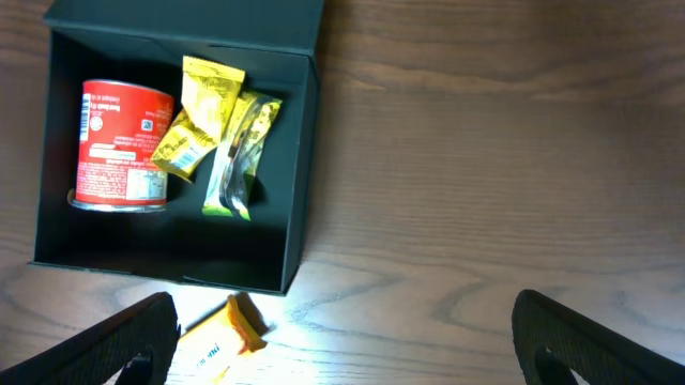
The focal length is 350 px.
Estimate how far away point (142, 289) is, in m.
0.34
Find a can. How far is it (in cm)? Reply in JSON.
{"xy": [126, 110], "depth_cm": 26.7}
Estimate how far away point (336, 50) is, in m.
0.33
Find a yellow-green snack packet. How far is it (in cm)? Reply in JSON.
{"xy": [212, 80], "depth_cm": 28.7}
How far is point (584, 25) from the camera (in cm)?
32.3
